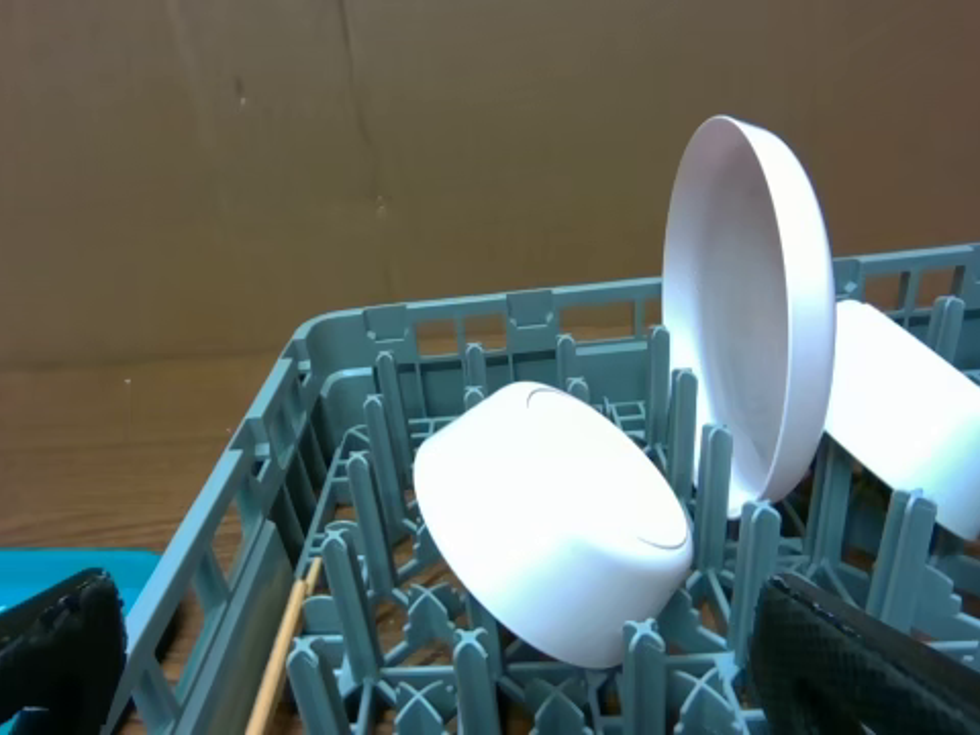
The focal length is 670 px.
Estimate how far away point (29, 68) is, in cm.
57.8
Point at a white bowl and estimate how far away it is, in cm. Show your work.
Position in the image: (548, 501)
Opposite edges: (451, 423), (655, 615)
Size in the image = sqrt((655 - 451)^2 + (615 - 423)^2) = 280 px
Real size ≈ 10.3 cm
Distance from the camera = focal length * real size / size in the image = 670 * 10.3 / 280 = 24.6 cm
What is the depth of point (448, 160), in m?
0.570
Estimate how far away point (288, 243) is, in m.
0.620
